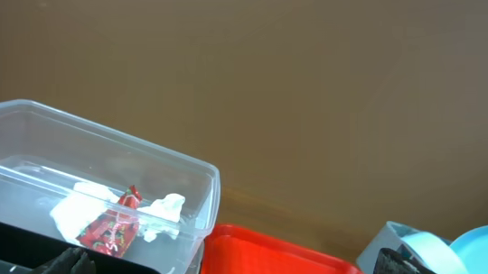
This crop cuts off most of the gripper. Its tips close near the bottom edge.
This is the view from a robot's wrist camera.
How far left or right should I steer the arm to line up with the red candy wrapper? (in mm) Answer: 156 millimeters to the left.
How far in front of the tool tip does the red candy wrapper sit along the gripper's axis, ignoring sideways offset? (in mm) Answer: About 213 millimeters.
